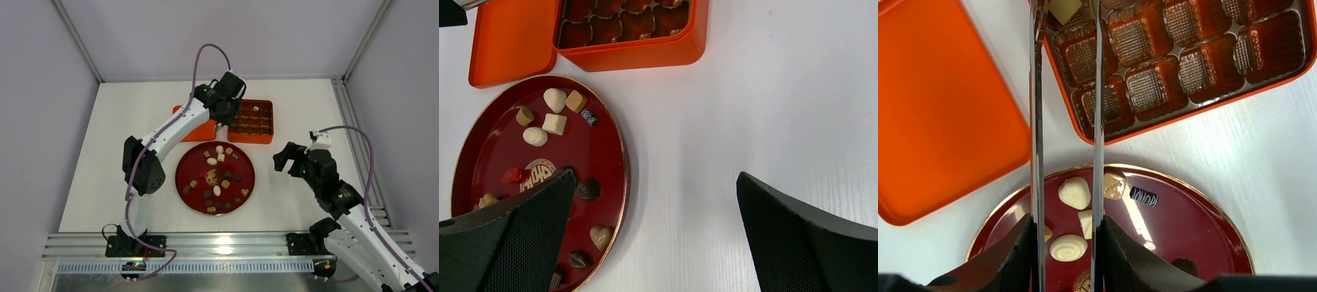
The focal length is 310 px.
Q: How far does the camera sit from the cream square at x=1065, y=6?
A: 25.1 cm
